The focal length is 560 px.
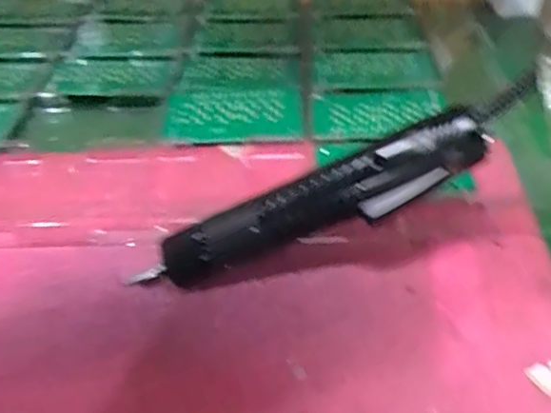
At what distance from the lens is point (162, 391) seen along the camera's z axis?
0.954 ft

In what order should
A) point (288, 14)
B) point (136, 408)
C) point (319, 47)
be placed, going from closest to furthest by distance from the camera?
point (136, 408)
point (319, 47)
point (288, 14)

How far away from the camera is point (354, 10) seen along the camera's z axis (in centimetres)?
57.2

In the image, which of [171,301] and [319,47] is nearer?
[171,301]

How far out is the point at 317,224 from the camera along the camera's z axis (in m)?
0.324

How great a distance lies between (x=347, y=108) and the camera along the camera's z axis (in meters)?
0.440

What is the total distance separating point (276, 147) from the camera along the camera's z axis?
0.421 m

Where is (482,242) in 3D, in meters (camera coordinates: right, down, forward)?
(0.129, 0.022, 0.340)

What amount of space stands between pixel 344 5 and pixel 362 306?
0.371m

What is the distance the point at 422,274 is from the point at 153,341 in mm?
161

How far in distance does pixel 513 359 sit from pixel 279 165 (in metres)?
0.213

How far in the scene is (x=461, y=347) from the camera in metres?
0.295

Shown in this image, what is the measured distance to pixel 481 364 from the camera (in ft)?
0.942

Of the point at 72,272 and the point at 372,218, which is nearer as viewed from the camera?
the point at 372,218

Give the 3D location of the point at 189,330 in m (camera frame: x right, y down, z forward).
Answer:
(-0.048, 0.070, 0.314)

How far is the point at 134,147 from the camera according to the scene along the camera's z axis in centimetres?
43.3

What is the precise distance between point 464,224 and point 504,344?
84 millimetres

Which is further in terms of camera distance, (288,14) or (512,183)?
(288,14)

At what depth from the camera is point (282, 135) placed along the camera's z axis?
42.3 cm

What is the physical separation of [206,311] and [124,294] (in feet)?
0.178

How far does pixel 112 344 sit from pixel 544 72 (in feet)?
0.904

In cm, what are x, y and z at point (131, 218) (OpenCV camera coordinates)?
(-9.5, 0.8, 37.5)

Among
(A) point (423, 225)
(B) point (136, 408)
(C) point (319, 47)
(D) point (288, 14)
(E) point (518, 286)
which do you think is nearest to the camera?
(B) point (136, 408)
